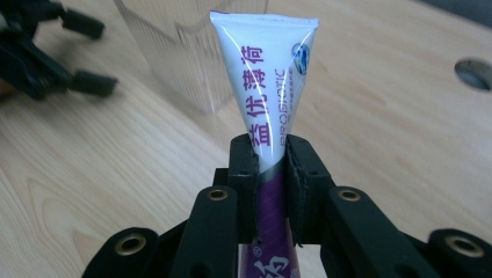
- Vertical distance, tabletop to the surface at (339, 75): 0.0 inches
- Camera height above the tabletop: 8.5 inches
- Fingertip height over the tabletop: 4.4 inches
